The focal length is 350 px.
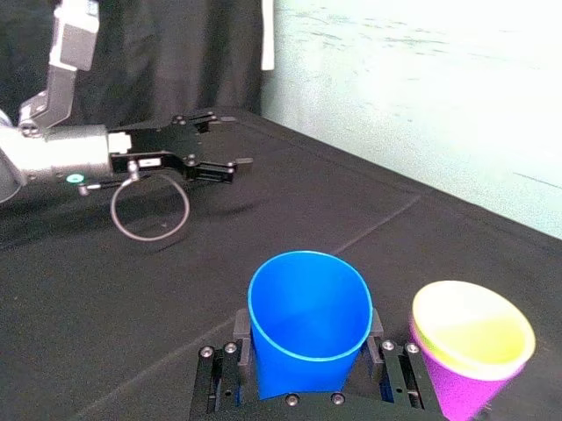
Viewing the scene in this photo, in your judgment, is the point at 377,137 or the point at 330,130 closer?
the point at 377,137

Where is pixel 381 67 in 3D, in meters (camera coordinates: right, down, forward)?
(0.233, -0.359, 0.827)

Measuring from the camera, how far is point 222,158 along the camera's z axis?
2.015 feet

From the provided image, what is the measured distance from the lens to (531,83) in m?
0.603

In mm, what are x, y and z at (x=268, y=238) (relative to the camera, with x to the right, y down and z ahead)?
(-20, 27, 423)

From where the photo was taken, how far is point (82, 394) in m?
0.260

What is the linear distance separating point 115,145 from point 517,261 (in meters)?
0.459

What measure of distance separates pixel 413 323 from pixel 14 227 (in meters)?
0.483

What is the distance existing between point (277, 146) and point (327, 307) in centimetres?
50.9

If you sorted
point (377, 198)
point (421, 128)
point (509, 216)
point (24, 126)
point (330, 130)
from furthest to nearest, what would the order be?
point (330, 130) → point (421, 128) → point (509, 216) → point (377, 198) → point (24, 126)

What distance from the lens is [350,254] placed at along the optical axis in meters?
0.398

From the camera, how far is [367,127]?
0.920 m

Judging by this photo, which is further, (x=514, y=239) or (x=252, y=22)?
(x=252, y=22)

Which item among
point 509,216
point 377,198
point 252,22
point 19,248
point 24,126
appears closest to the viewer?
point 24,126

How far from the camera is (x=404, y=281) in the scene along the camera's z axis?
363mm

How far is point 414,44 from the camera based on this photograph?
0.746 meters

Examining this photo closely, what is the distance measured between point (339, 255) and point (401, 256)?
2.81 inches

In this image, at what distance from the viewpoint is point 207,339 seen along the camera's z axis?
0.988ft

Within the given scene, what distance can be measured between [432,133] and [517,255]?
0.455 metres

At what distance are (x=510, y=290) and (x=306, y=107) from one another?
2.832 ft

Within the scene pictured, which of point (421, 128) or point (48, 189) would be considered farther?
point (421, 128)

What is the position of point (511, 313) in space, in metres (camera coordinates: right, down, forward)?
(0.137, 0.059, 0.207)

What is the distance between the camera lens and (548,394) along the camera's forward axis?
0.855ft
